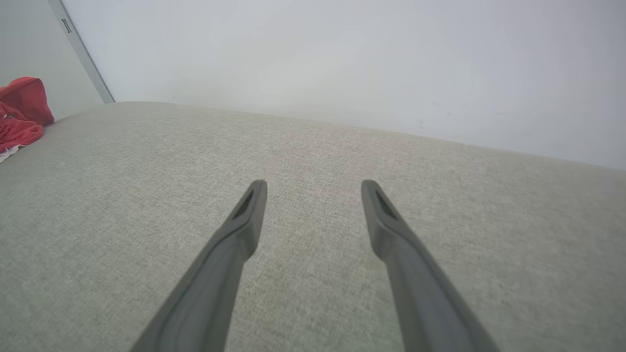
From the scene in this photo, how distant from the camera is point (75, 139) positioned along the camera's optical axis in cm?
31.3

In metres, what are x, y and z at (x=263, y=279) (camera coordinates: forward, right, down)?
(0.132, -0.027, 0.059)

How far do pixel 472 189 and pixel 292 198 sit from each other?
139 mm

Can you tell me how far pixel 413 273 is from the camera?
0.219 feet

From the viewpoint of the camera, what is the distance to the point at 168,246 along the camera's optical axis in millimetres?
154

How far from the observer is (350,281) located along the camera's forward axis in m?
0.13

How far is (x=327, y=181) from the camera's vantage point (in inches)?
7.78

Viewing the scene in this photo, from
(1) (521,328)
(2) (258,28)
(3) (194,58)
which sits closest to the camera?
(1) (521,328)

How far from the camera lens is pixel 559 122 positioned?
12.75 inches

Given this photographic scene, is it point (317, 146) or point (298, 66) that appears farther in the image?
point (298, 66)

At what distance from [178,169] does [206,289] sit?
0.20 meters

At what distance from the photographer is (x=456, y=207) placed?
0.17 metres

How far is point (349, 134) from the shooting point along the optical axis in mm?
277

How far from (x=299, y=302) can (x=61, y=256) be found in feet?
0.55

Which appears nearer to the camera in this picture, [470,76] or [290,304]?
[290,304]

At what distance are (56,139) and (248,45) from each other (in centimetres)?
34.7

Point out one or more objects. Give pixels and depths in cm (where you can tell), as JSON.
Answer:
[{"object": "garment", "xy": [22, 115]}, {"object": "pale wall", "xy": [343, 59], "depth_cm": 40.6}]

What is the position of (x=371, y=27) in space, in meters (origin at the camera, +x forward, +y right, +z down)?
(0.361, 0.093, -0.224)
